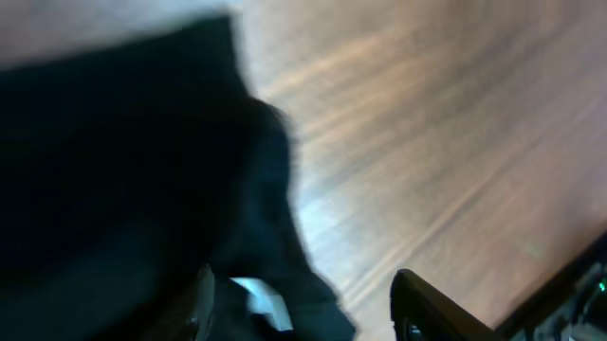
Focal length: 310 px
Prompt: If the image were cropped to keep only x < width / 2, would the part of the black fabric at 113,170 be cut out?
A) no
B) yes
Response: A

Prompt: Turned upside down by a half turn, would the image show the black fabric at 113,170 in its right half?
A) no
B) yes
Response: B

